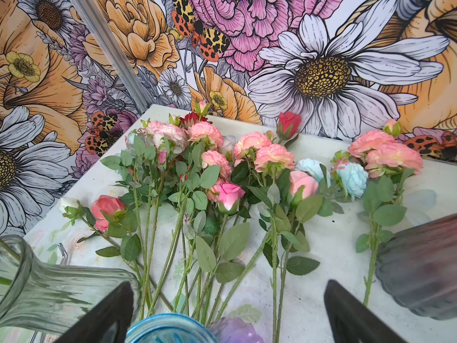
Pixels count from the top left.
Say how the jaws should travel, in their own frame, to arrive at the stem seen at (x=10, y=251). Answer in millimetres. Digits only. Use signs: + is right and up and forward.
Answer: -243, -74, 92
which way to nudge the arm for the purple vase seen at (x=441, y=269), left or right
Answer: right
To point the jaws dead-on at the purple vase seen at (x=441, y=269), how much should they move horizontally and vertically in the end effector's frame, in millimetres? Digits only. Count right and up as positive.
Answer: 218, -77
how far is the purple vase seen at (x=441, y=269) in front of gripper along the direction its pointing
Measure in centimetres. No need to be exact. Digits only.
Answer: 8
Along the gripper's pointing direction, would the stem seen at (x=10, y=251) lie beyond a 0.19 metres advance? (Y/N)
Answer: N.
